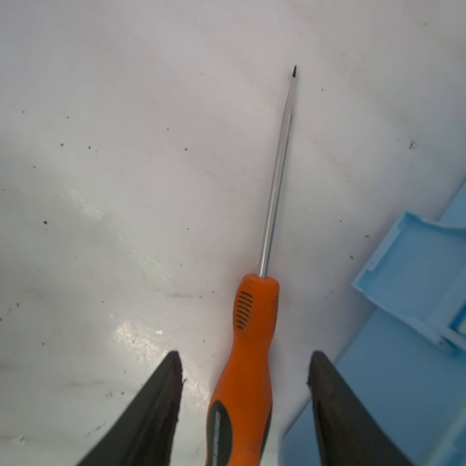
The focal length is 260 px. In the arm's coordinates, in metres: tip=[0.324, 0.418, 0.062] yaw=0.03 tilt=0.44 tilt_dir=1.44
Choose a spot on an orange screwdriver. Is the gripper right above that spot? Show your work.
Orange screwdriver: at (239, 413)
Spot straight below the gripper: (236, 331)
Offset right in the picture ≈ 0.001 m
Offset up in the picture ≈ -0.032 m
Picture right, in the arm's axes = (cos(yaw), sin(yaw)) = (cos(0.03), sin(0.03)) = (1.000, 0.030)
Picture up, in the arm's axes = (-sin(yaw), cos(yaw)) = (-0.030, 1.000)
Move = offset right × picture right + offset up × picture up = 0.001 × (1.000, 0.030) + (-0.032) × (-0.030, 1.000) = (0.002, -0.032) m
New position = tip + move = (0.324, 0.418) + (0.002, -0.032) = (0.326, 0.386) m
Distance to move = √(0.002² + (-0.032)²) = 0.032 m
Lined up (within 0.02 m)? 0.032 ≥ 0.02, so no
